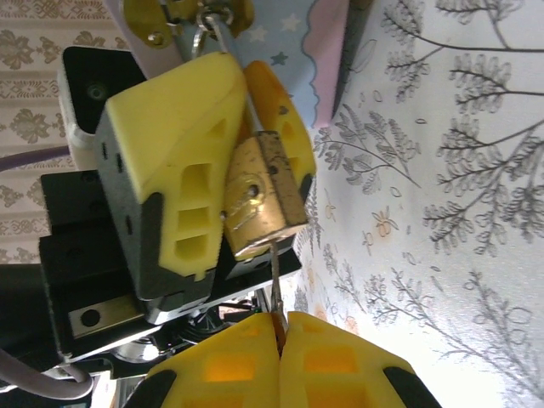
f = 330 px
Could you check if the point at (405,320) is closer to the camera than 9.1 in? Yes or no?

Yes

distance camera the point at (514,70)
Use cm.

6.8 cm

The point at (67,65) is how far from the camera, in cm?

14.2 cm

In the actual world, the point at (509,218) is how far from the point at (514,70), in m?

0.031 m

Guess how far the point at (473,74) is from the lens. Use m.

0.078 m

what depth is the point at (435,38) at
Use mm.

90 mm

